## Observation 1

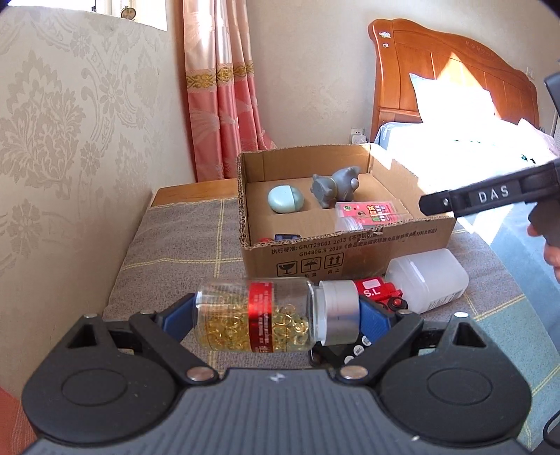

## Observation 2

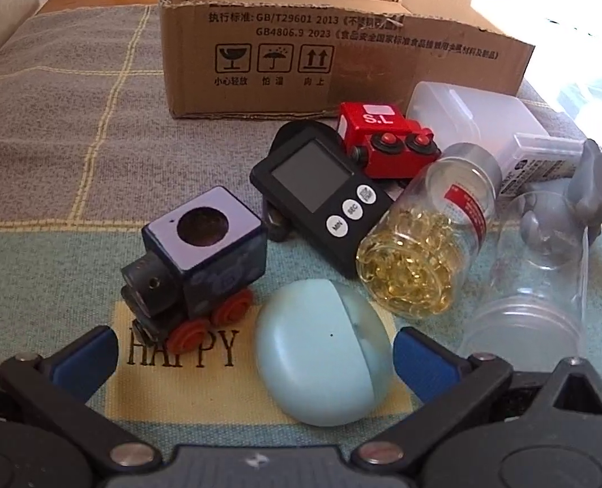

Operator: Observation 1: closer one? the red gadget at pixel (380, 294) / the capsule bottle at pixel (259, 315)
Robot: the capsule bottle
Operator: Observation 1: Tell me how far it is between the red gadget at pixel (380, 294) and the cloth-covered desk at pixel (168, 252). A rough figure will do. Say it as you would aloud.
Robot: eleven inches
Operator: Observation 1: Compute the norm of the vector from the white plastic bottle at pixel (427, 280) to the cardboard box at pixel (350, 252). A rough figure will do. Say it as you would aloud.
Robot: three inches
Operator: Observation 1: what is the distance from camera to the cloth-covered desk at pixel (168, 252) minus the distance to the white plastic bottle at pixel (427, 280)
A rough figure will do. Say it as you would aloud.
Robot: four inches
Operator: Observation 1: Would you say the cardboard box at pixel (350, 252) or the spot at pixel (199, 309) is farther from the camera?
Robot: the cardboard box at pixel (350, 252)
